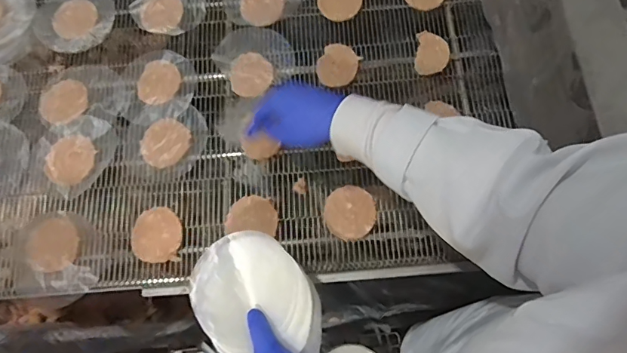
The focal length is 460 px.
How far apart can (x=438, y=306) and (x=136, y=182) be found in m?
0.532

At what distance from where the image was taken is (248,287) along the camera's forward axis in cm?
53.2

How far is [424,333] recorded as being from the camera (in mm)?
772

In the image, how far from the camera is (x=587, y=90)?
429 millimetres

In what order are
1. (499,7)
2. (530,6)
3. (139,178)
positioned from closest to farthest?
1. (530,6)
2. (499,7)
3. (139,178)

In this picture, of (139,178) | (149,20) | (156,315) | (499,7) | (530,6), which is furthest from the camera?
(156,315)

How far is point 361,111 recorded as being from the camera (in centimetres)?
47.9

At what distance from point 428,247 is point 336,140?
20.9 centimetres

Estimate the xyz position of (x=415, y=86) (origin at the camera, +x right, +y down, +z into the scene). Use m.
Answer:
(0.152, -0.134, 0.661)

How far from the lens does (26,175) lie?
2.226 ft

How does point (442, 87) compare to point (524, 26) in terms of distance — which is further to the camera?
point (442, 87)

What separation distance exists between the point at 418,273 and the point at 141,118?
0.451m

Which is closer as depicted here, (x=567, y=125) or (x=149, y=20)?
(x=567, y=125)

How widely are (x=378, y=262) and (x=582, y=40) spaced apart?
347mm

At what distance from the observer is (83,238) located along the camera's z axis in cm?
64.2

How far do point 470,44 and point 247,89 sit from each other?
0.348 metres

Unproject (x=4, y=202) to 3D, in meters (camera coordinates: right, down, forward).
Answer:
(-0.431, 0.035, 0.671)

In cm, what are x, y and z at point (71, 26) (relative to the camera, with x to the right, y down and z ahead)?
(-38.1, -24.0, 73.9)

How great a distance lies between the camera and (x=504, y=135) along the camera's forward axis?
41.9 cm

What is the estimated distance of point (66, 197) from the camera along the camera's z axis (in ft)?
2.151

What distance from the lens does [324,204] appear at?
24.53 inches

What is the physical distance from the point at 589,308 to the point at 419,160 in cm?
23.7

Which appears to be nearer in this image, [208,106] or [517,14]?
[517,14]
